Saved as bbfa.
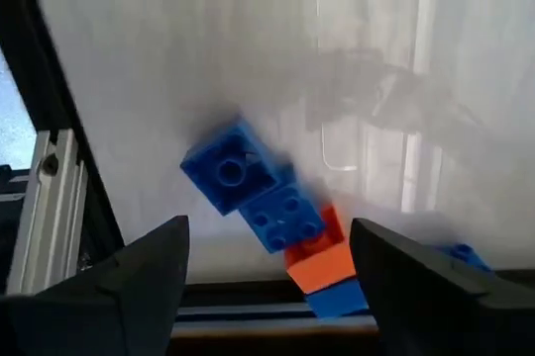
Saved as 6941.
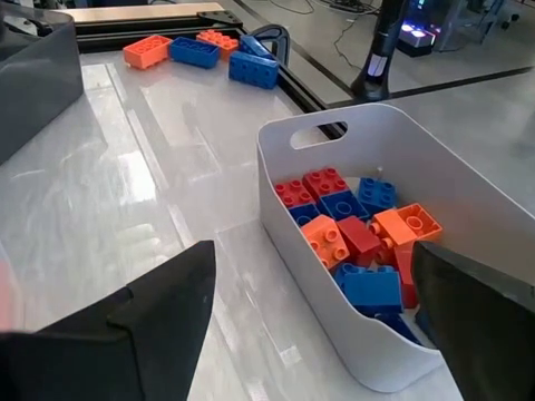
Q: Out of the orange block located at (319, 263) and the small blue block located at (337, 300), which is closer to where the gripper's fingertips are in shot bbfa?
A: orange block
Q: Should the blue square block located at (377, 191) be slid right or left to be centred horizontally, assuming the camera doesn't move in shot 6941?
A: left
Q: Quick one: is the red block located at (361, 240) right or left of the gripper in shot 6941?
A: right
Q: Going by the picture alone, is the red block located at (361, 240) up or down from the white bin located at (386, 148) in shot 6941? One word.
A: down
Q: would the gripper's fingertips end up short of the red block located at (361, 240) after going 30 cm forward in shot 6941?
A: No.
